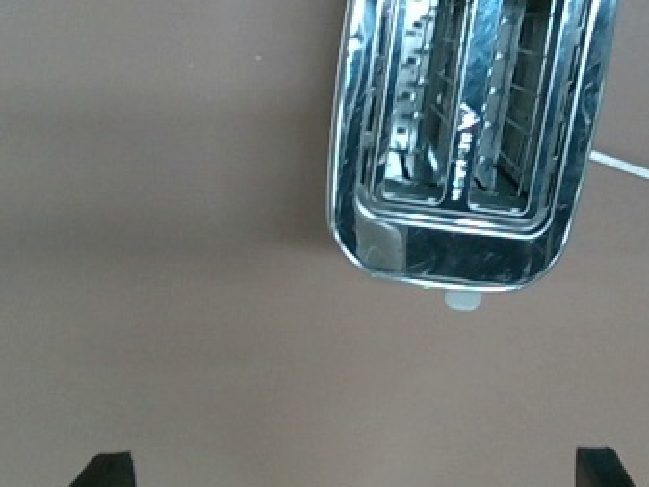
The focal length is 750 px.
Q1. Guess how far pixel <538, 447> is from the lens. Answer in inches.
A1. Maybe 26.9 inches.

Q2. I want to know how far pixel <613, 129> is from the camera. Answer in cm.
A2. The depth is 59.3 centimetres.

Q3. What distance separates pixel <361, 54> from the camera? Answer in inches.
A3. About 16.4 inches from the camera.

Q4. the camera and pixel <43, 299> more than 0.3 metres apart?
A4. Yep

